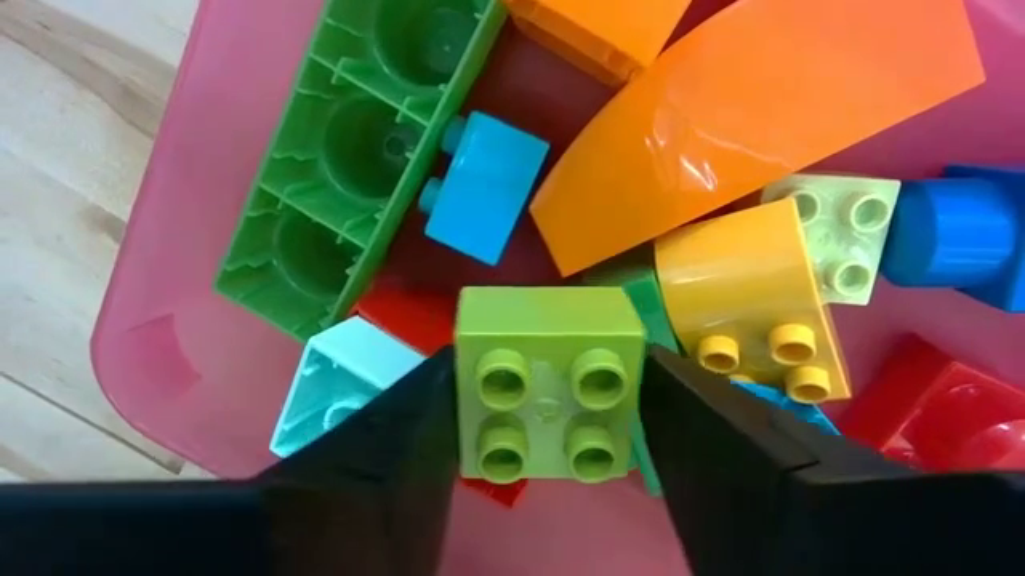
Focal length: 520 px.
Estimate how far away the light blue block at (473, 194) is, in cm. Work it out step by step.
Physical size ≈ 3.2 cm
Edges: (450, 247), (505, 123)
Size in pixels = √((505 − 450)² + (247 − 123)²) = 136 px
Depth = focal length × physical size ÷ size in pixels = 520 × 3.2 ÷ 136 = 12.2 cm
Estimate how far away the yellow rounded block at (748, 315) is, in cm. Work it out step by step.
Physical size ≈ 4.2 cm
Edges: (719, 218), (769, 385)
Size in pixels = √((769 − 719)² + (385 − 218)²) = 174 px
Depth = focal length × physical size ÷ size in pixels = 520 × 4.2 ÷ 174 = 12.6 cm
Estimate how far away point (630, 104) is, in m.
0.11
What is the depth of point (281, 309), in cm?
13.4
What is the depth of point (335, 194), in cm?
13.2
